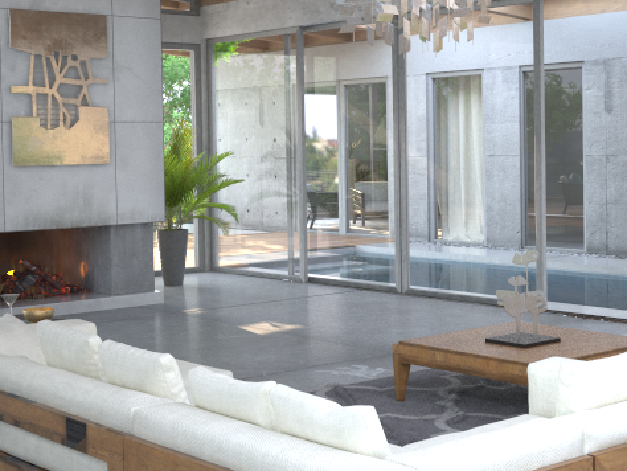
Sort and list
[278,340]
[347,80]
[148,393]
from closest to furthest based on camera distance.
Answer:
1. [148,393]
2. [278,340]
3. [347,80]

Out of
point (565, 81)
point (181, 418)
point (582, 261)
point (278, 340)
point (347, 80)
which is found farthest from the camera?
point (565, 81)

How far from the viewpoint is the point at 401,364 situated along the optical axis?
262 inches

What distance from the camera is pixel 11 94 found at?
1026 centimetres

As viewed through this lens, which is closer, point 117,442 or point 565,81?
point 117,442

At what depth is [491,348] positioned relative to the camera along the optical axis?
20.8 ft

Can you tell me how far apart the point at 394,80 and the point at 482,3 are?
17.9 feet

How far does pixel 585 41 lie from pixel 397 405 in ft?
30.4

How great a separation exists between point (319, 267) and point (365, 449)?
891 centimetres

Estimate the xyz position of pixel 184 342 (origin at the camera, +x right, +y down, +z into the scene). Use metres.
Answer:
(-0.97, 0.80, 9.02)

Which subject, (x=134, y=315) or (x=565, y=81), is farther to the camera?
(x=565, y=81)

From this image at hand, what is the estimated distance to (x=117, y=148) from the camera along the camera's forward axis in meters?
10.9

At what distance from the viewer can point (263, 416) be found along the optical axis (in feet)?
13.4

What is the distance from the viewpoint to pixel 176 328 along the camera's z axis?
967 cm

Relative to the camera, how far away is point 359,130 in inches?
469

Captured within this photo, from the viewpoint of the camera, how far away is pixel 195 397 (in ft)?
14.3

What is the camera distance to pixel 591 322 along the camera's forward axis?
9.41 m

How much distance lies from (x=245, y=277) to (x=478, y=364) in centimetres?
734

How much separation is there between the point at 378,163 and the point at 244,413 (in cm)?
773

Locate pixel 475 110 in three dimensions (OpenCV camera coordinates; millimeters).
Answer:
(1477, -1140, 10587)

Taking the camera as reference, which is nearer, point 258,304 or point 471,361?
point 471,361

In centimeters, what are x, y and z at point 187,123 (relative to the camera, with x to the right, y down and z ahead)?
(-147, -131, 1384)

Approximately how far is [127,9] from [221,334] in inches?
134
